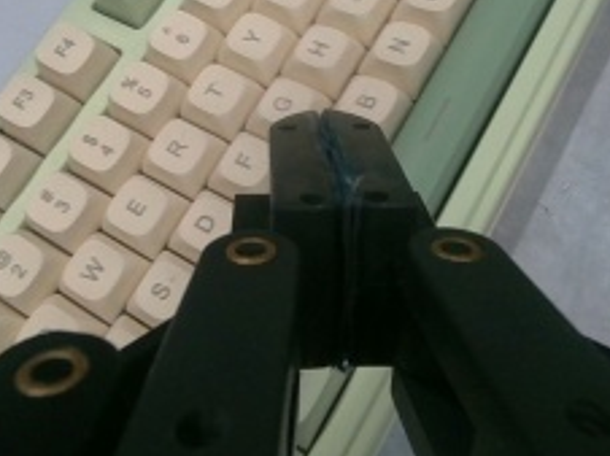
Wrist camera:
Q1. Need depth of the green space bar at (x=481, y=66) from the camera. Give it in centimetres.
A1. 14.9 cm

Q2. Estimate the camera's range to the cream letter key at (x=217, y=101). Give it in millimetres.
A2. 157 mm

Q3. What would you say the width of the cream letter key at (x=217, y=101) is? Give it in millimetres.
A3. 16 mm

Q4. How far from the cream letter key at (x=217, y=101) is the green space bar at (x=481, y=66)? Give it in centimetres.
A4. 6.9 cm

